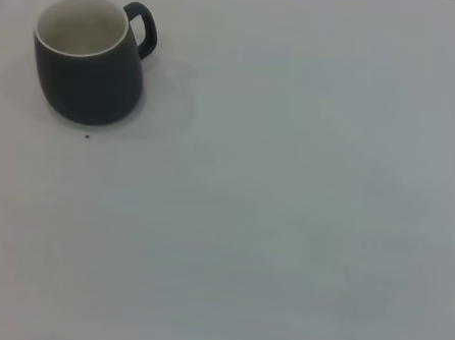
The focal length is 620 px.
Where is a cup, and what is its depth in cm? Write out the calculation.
Position in the image: (86, 82)
Endpoints: (35, 55), (141, 67)
Apparent span = sqrt((141 - 35)**2 + (67 - 55)**2) = 107 px
Actual span ~ 9.2 cm
Distance from the camera = focal length * actual span / apparent span = 620 * 9.2 / 107 = 53.3 cm
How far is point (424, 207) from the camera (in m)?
0.571
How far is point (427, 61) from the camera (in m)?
0.670
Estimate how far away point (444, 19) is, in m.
0.706
